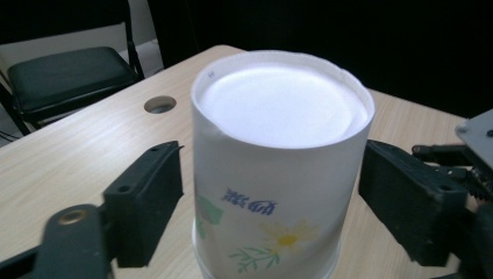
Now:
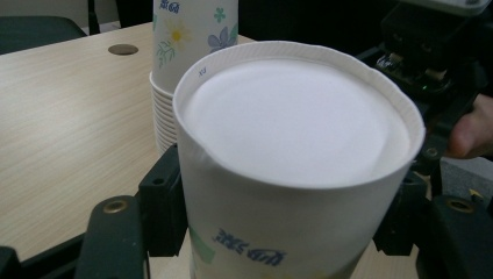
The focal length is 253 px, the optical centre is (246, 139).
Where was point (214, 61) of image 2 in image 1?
moved
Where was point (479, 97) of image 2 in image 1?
out of view
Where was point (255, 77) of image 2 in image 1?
moved
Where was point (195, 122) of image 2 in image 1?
moved
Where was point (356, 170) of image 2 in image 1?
moved
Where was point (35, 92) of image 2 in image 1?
[70, 183]
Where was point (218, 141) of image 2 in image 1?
moved
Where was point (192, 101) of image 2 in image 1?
moved
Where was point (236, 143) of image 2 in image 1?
moved
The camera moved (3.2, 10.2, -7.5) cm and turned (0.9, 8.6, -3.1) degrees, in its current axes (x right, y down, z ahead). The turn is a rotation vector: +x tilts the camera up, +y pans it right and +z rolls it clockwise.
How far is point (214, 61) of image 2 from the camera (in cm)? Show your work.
Match in image 1: it moved, so can't triangulate
Depth ≈ 7.5 cm
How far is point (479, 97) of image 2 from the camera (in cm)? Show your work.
Match in image 1: out of view, so can't triangulate
Depth ≈ 16.7 cm
